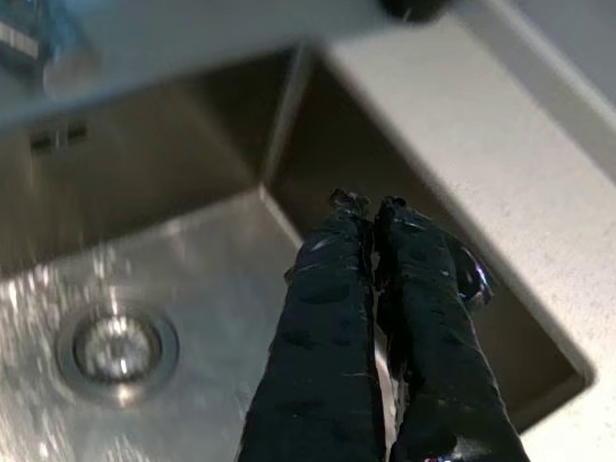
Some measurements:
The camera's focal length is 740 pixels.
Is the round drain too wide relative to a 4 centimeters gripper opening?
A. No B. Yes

B

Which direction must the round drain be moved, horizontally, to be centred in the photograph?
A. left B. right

B

